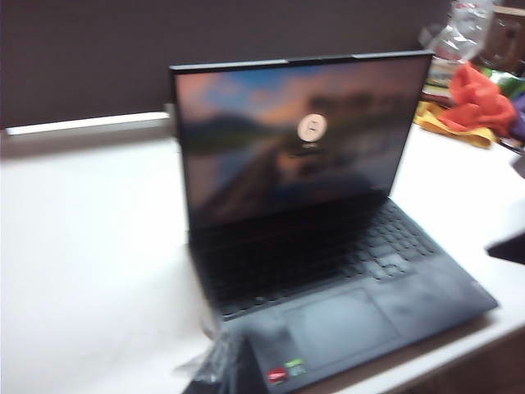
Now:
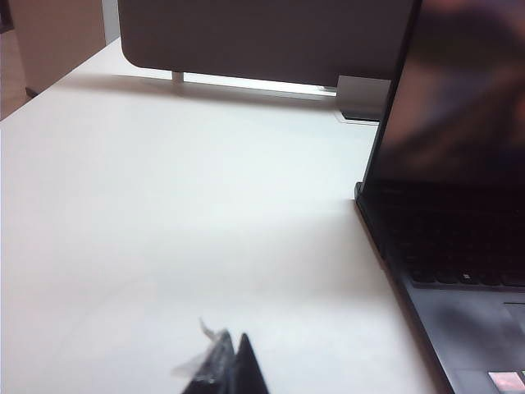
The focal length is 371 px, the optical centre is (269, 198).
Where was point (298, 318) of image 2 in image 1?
[145, 374]
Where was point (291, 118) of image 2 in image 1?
[129, 158]
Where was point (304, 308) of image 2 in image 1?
[149, 363]
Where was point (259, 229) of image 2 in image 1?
[108, 301]
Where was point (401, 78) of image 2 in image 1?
[187, 166]
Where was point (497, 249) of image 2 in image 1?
[283, 265]
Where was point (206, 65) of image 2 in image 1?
[29, 118]
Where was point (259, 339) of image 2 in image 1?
out of view
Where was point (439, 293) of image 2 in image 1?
[240, 320]
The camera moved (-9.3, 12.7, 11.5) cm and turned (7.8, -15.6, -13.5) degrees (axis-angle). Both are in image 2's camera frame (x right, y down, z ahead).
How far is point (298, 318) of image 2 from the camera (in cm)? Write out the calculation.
In image 1: (145, 374)
Lens distortion: small
Without the rotation = (145, 374) rotated by (-7.8, 15.6, 13.5) degrees = (202, 402)
Disparity in x = 202 - 298 = -96 px
Pixels from centre = 202 - 269 = -67 px
Depth = (focal length · move right - pixels from centre · move ahead) / disparity = (371 · (-9.3) - (-67) · 11.5) / (-96) = (-3450.3 - (-770.5)) / (-96) = -2679.8 / (-96) = 27.9 cm
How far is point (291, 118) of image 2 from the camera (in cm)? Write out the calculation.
In image 1: (129, 158)
Lens distortion: small
Without the rotation = (129, 158) rotated by (-7.8, 15.6, 13.5) degrees = (242, 191)
Disparity in y = 191 - 118 = 73 px
Pixels from centre = 191 - 198 = -7 px
Depth = (focal length · move down - pixels from centre · move ahead) / disparity = (371 · 12.7 - (-7) · 11.5) / 73 = (4711.7 - (-80.5)) / 73 = 4792.2 / 73 = 65.6 cm
